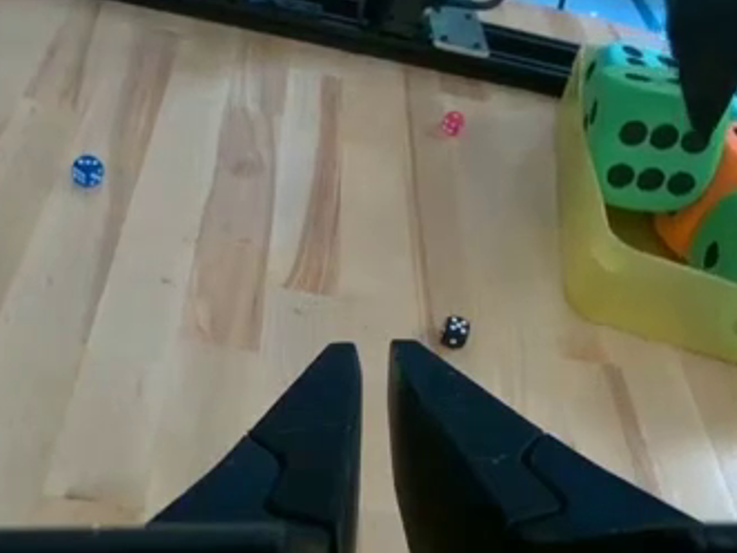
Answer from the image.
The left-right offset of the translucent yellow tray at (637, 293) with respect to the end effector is 7.2 inches right.
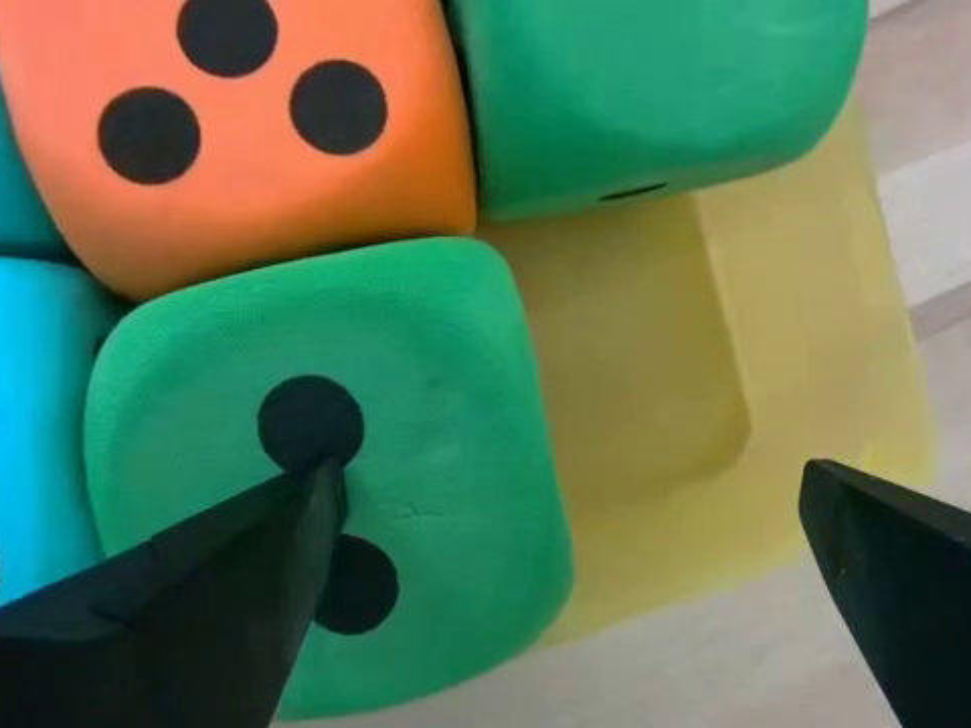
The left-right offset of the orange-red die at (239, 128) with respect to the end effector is 2.1 inches left.
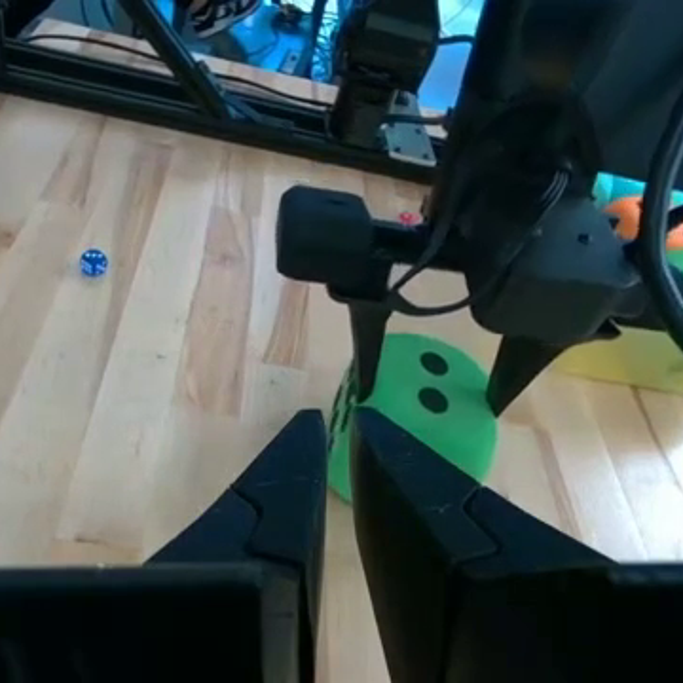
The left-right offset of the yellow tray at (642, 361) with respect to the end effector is 10.0 inches right.
